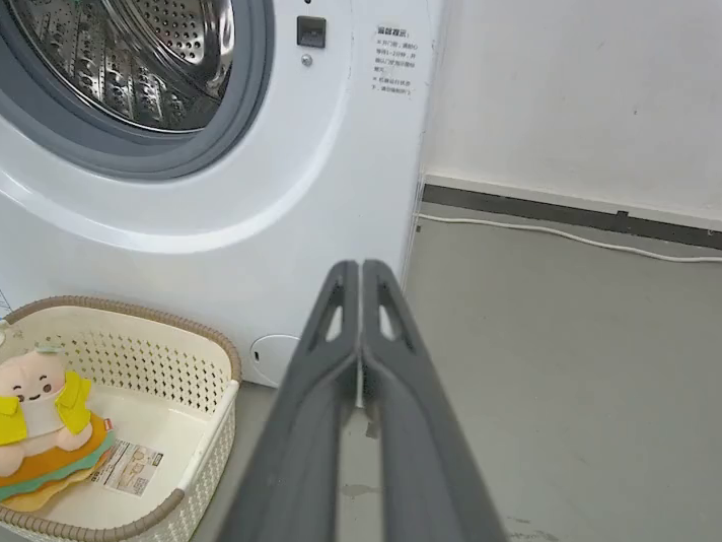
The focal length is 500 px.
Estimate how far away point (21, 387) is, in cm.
51.0
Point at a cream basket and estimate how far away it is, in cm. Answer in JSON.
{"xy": [159, 363], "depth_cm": 62.3}
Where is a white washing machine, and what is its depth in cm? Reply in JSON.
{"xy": [154, 46], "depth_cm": 79.9}
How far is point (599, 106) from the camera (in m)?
0.852
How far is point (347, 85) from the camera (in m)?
0.384
